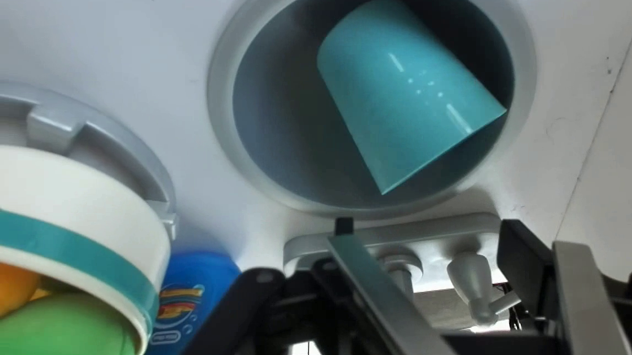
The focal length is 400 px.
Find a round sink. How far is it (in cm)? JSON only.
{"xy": [221, 94], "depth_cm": 19.4}
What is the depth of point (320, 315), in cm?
9.0
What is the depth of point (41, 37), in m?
0.171
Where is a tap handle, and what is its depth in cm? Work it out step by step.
Location: (468, 275)
Edge pixels: (462, 253), (490, 324)
Size in pixels = √((490 − 462)² + (324 − 253)²) = 76 px
Physical size ≈ 4.8 cm
Distance = focal length × physical size / size in pixels = 400 × 4.8 / 76 = 25.3 cm
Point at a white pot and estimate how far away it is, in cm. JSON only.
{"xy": [71, 204], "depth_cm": 16.9}
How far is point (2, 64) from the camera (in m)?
0.178
